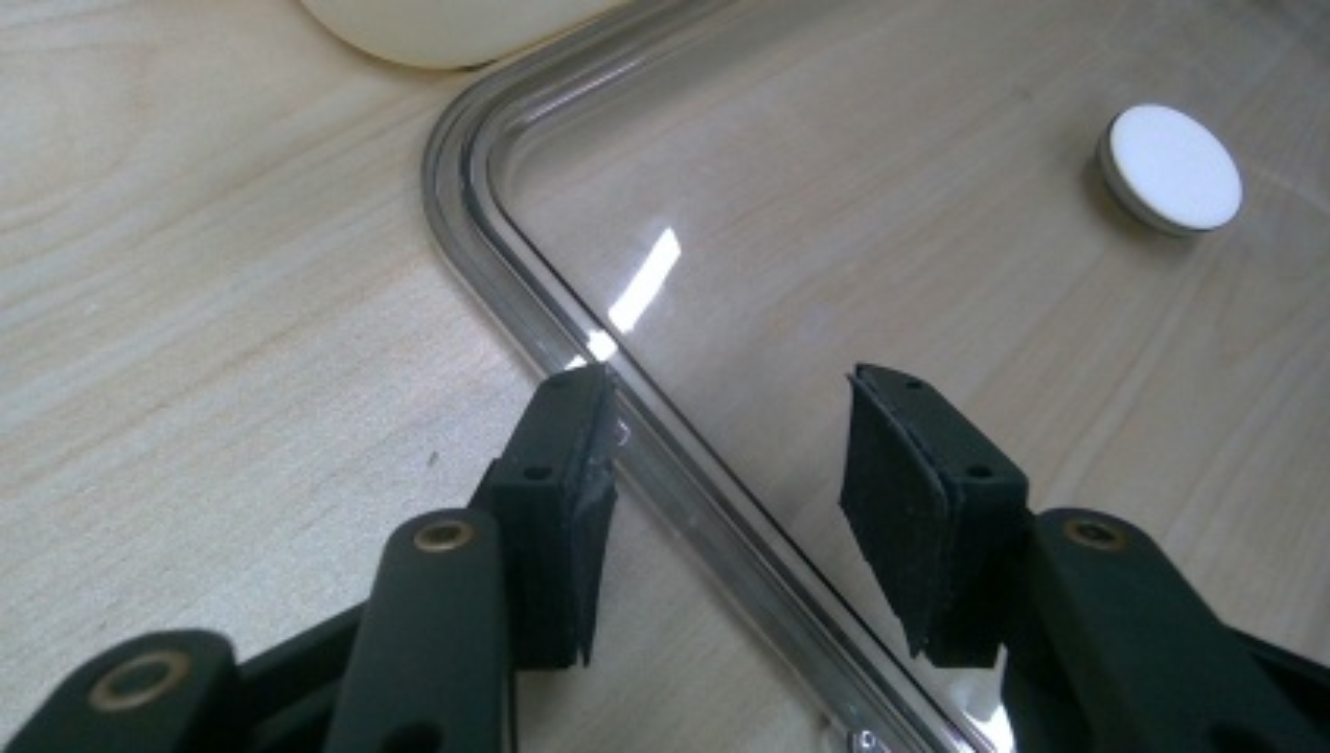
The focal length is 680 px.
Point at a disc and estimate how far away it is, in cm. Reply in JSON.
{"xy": [1171, 164], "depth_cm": 17.3}
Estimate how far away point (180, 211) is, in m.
0.11
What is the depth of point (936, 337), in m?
0.14
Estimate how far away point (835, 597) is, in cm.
11.4
